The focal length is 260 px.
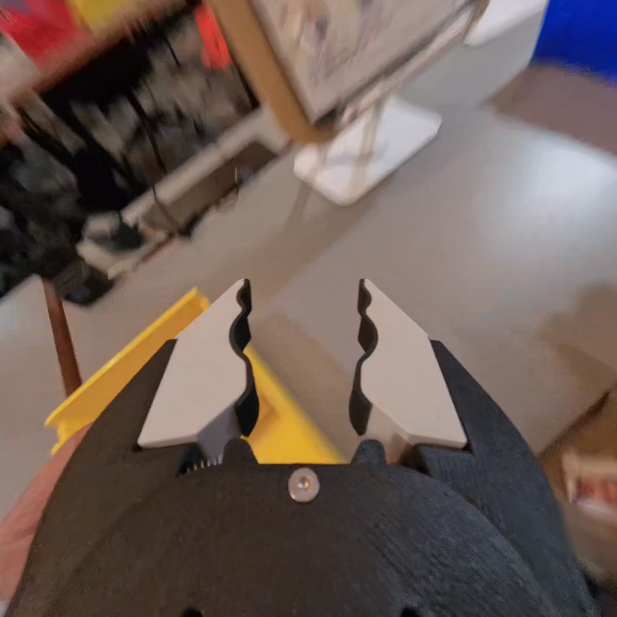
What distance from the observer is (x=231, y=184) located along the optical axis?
51.8cm

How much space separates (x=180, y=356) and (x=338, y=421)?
0.847ft

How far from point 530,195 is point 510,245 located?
0.278 feet

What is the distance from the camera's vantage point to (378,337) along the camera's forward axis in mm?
94

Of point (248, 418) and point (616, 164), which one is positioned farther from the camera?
point (616, 164)

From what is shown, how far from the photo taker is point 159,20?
1.23m

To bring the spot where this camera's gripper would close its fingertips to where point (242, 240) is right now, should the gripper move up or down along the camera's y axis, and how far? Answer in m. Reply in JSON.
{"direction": "up", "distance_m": 0.105}

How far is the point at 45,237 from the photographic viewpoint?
1.72 m

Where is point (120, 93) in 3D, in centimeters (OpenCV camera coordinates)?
(-120.0, -137.0, 165.3)

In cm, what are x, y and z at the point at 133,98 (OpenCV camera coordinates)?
(-118.3, -141.9, 174.7)

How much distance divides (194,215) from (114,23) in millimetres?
1271

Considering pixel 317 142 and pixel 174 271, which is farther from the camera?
pixel 174 271

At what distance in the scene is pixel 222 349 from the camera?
0.09 metres

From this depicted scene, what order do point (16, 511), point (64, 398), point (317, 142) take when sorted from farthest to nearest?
point (64, 398) > point (317, 142) > point (16, 511)

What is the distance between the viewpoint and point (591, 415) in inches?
10.15

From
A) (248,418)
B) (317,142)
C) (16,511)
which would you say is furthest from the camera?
(317,142)

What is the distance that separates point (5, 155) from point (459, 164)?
1.77 m

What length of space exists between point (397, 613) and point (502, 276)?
36.9cm

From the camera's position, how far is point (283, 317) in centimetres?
37.2

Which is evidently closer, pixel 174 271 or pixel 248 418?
pixel 248 418

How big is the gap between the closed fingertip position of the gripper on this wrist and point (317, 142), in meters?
0.24

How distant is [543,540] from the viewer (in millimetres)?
47

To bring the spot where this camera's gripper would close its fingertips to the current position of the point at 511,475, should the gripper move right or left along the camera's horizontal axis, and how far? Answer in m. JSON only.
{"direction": "right", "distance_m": 0.044}

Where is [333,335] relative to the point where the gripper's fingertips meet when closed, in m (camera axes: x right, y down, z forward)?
(0.033, 0.050, 0.190)

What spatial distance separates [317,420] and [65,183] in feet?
7.61

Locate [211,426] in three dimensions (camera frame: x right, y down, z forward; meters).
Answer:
(-0.024, 0.029, 0.064)

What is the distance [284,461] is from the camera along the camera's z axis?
0.30 metres
